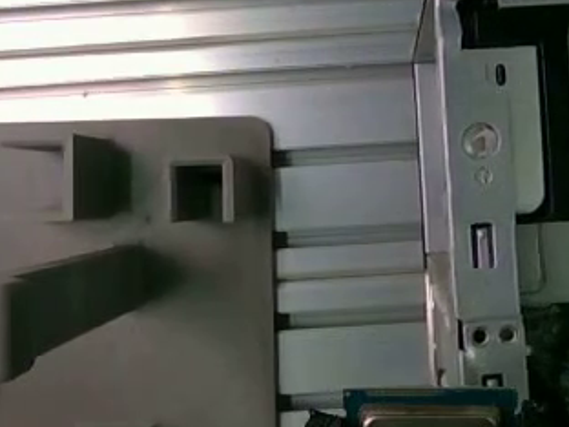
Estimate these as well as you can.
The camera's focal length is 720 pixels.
Question: depth from camera for the surface at [0, 362]
(Unit: metres)
Answer: 0.227 meters

Question: depth from camera for the surface at [455, 340]
(Unit: metres)
Answer: 0.184 meters

Question: depth from camera for the surface at [181, 137]
(Unit: metres)
Answer: 0.362 meters

Question: depth from camera for the surface at [343, 199]
(Unit: metres)
Answer: 0.356 meters

Question: depth from camera for the surface at [279, 402]
(Unit: metres)
Answer: 0.364 meters

Question: depth from camera for the surface at [53, 28]
(Unit: metres)
Answer: 0.374 meters

